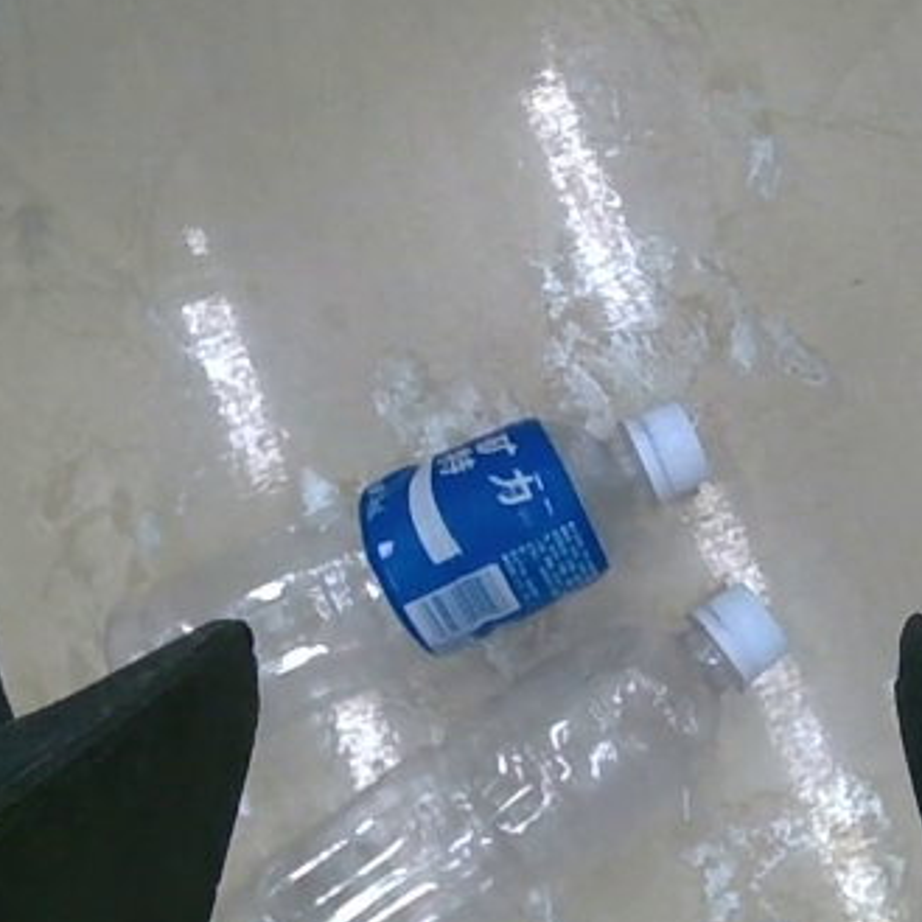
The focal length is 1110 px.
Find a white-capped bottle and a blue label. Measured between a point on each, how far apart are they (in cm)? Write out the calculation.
White-capped bottle: pixel (584, 746), depth ~ 37.2 cm
Blue label: pixel (480, 533), depth ~ 35.4 cm
Offset in the image plane ~ 7.9 cm
Depth offset = 37.2 - 35.4 = 1.8 cm
Total distance = sqrt(offset in the image plane**2 + depth offset**2) = sqrt(7.9**2 + 1.8**2) = 8.1 cm
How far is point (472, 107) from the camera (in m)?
0.431
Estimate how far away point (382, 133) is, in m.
0.431
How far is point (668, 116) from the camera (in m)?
0.427
